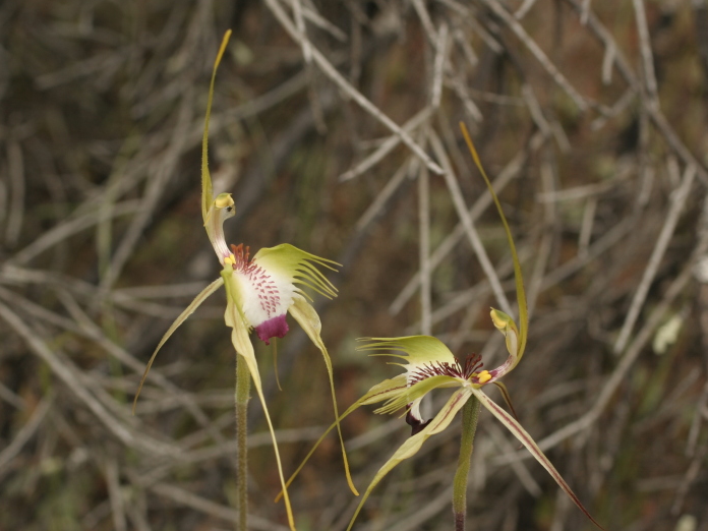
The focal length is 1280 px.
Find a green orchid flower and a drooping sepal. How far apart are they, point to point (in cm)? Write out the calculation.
Green orchid flower: at (260, 294), depth: about 26.4 cm
Drooping sepal: at (253, 369), depth: about 24.5 cm
Difference in the image plane: about 1.5 cm
Depth difference = 26.4 - 24.5 = 1.9 cm
Total distance = sqrt(difference in the image plane^2 + depth difference^2) = sqrt(1.5^2 + 1.9^2) = 2.4 cm
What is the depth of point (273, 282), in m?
0.265
